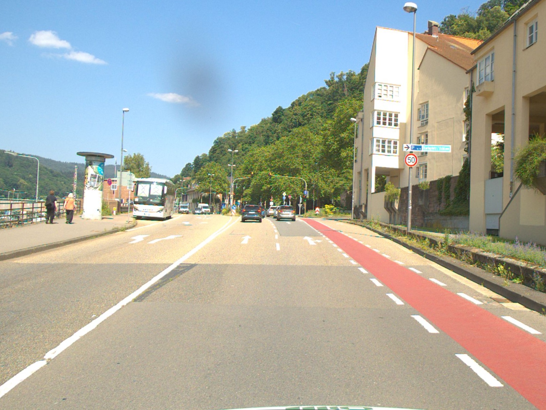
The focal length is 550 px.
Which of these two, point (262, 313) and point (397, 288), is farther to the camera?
point (397, 288)

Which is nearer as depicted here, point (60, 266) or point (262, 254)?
point (60, 266)

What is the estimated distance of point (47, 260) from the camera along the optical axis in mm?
15052

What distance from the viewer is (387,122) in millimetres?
55769

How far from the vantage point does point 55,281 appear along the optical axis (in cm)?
1102

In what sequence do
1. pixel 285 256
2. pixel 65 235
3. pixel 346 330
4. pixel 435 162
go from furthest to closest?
pixel 435 162 → pixel 65 235 → pixel 285 256 → pixel 346 330

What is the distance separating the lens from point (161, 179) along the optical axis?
175 ft

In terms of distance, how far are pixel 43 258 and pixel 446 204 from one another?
84.8 ft

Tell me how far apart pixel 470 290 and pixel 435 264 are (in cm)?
441

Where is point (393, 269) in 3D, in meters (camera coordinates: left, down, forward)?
(-2.86, 1.46, 13.02)

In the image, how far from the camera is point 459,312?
7837 millimetres

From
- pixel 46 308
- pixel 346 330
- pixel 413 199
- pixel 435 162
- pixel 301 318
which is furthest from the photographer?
pixel 435 162

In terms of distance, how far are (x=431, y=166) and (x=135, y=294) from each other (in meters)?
43.7

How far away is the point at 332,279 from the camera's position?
1143 cm

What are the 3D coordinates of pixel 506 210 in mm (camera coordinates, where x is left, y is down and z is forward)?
(-9639, 219, 22304)

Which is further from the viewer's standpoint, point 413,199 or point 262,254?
point 413,199

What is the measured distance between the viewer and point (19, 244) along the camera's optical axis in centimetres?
1752

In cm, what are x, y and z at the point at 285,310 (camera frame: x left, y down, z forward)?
(-18, 147, 807)

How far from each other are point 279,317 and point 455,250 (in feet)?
30.1

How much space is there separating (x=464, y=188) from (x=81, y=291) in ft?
86.8

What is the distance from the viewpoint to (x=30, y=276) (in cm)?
1177

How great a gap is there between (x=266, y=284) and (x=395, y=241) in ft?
43.1

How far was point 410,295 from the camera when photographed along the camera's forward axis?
9449mm
